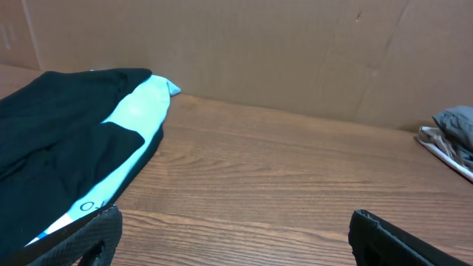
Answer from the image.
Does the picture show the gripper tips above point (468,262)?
Yes.
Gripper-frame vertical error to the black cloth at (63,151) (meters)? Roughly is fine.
It's 0.08 m down.
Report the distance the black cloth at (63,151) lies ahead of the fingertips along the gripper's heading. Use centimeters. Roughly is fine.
18 cm from the fingertips.
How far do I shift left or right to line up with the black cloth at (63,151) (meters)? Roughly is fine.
Around 0.21 m to the left.
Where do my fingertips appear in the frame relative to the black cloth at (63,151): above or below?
The fingertips appear below the black cloth at (63,151) in the frame.
